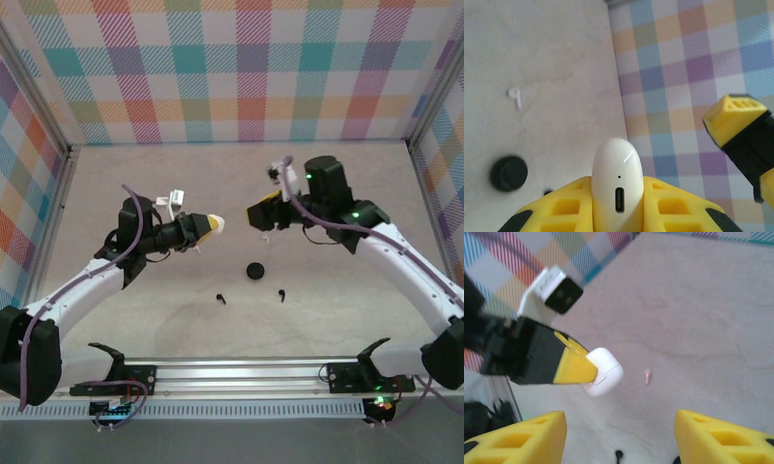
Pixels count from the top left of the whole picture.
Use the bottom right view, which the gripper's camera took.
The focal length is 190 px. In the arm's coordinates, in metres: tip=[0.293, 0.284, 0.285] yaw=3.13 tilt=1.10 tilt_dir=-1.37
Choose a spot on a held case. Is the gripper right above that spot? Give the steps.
Held case: at (605, 372)
Going straight down, the gripper lands at: (687, 458)
Gap right in the image ≈ -0.039 m
Gap up in the image ≈ 0.060 m
Image right, in the arm's axes = (cos(yaw), sin(yaw)) = (cos(3.13), sin(3.13)) = (-1.000, 0.012)
Image up, in the arm's axes = (-sin(yaw), cos(yaw)) = (-0.012, -1.000)
Move = gap right · image right + gap up · image up = -0.039 · (-1.000, 0.012) + 0.060 · (-0.012, -1.000) = (0.038, -0.060) m
Goal = tip + move = (0.293, 0.284) + (0.038, -0.060) = (0.331, 0.224) m
Distance to move = √(0.038² + (-0.060)²) = 0.071 m
Lined up (within 0.02 m)? 0.071 ≥ 0.02, so no
